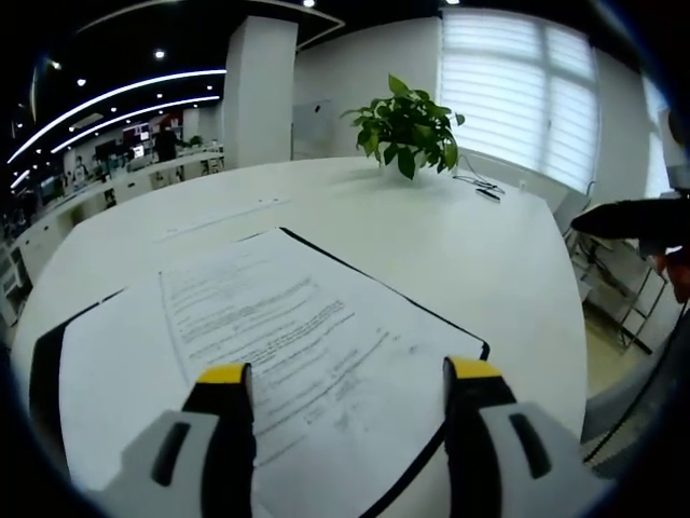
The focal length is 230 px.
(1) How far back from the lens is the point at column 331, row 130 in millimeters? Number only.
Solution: 2802
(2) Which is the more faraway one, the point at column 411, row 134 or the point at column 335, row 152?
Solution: point at column 335, row 152
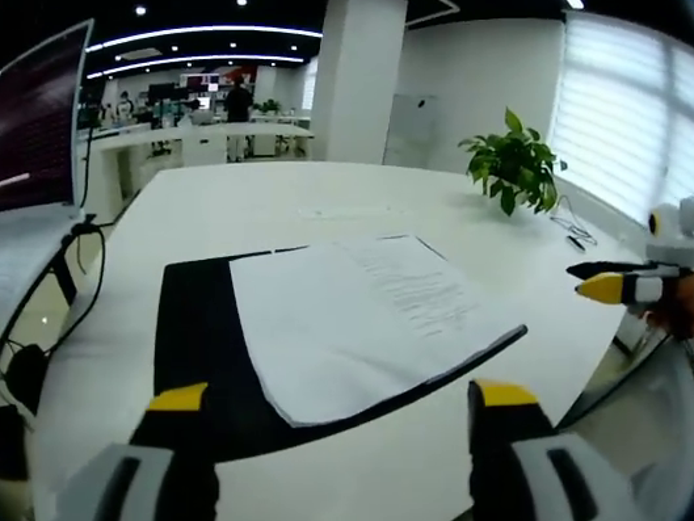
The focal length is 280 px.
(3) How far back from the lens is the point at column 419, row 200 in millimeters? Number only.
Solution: 842
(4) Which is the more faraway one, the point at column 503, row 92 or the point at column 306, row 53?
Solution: point at column 306, row 53
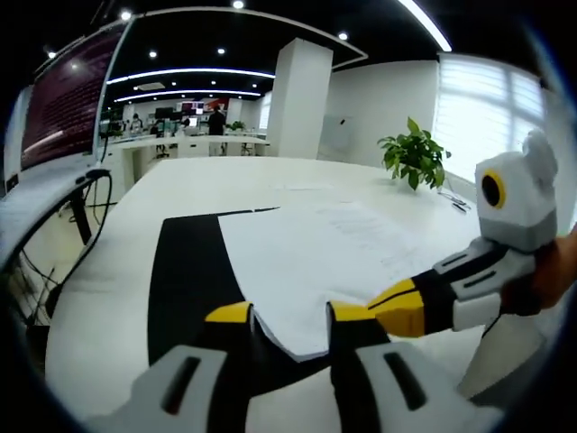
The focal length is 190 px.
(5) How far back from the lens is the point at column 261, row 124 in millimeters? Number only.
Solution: 5984
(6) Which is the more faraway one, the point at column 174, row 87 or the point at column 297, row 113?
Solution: point at column 174, row 87
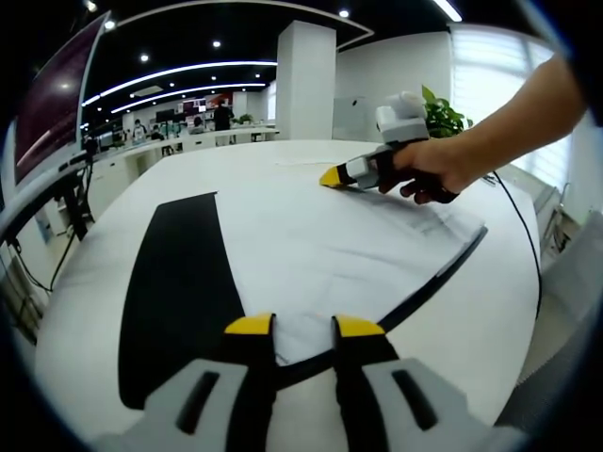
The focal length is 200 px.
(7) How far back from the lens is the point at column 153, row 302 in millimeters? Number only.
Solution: 119
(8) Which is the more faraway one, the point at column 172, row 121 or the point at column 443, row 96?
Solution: point at column 172, row 121
